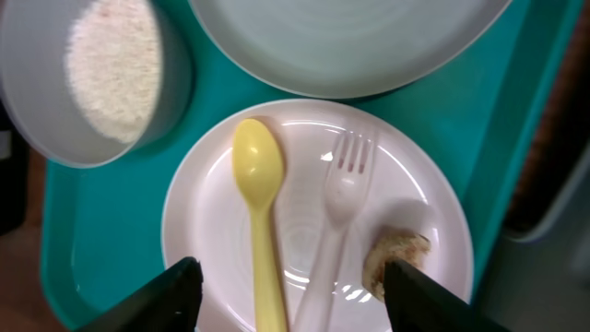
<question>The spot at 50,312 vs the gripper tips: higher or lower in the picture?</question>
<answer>In the picture, the spot at 50,312 appears lower than the gripper tips.</answer>
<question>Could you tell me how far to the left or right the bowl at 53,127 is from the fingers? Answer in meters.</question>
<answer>Close to 0.162m left.</answer>
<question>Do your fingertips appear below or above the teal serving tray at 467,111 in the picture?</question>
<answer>The fingertips appear below the teal serving tray at 467,111 in the picture.</answer>
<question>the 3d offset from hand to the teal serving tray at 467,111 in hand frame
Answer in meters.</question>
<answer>0.097m right, 0.029m up and 0.092m forward in the hand's frame.</answer>
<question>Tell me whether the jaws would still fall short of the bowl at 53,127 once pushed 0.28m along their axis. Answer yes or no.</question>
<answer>No.</answer>
